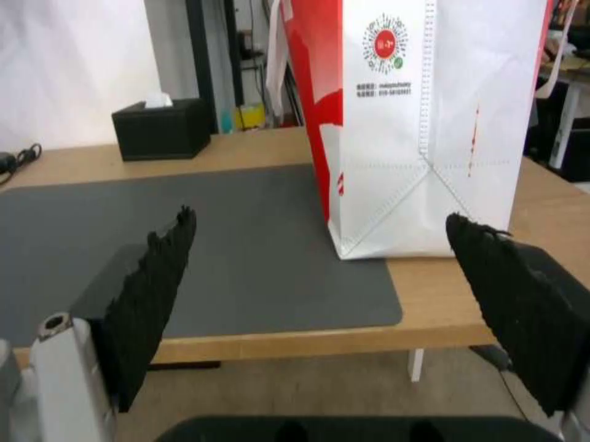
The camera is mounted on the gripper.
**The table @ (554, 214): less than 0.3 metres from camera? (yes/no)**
No.

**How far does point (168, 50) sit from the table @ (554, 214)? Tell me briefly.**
My estimate is 1.002 metres.

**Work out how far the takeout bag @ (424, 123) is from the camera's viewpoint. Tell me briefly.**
Estimated at 0.336 metres.

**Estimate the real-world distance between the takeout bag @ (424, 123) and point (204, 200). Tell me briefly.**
~0.401 metres

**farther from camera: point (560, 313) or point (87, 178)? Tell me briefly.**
Point (87, 178) is more distant.

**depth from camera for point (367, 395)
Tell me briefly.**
Estimated at 1.176 metres.

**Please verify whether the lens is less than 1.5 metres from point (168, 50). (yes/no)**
Yes.

